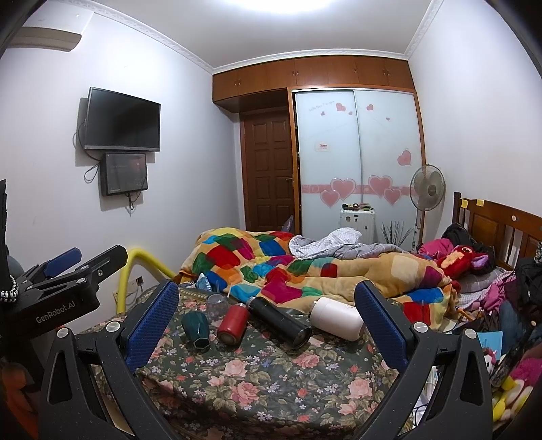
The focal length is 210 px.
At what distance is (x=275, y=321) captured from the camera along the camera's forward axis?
0.475 meters

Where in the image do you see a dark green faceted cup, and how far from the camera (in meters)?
(196,329), 0.455 meters

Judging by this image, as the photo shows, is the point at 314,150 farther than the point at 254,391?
Yes

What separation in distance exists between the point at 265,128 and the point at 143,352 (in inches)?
126.42

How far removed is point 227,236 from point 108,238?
867mm

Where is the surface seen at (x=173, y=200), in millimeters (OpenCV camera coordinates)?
(-863, -224, 1868)

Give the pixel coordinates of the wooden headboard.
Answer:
(498, 230)

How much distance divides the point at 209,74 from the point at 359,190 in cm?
241.4

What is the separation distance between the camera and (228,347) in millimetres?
458

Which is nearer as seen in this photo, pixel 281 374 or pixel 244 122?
pixel 281 374

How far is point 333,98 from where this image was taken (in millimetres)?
1992

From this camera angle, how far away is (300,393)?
310 millimetres

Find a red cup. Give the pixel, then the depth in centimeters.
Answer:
(233, 322), 48.5 centimeters

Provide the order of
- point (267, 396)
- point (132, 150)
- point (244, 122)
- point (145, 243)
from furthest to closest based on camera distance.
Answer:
point (244, 122) → point (145, 243) → point (132, 150) → point (267, 396)

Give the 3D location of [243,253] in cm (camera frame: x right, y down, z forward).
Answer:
(-11.6, 16.2, 113.5)

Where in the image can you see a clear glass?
(216, 304)

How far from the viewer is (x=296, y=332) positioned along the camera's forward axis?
426 millimetres

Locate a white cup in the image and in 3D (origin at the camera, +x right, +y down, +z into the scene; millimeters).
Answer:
(336, 318), at (171, 224, 439)

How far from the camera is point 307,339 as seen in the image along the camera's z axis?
1.487ft

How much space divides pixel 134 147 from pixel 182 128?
753mm

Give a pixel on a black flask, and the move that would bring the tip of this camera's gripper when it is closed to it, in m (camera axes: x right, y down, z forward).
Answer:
(279,321), offset (0.035, 0.200, 0.341)

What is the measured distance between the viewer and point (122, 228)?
1.294 m

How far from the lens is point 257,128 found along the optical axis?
294.8 cm
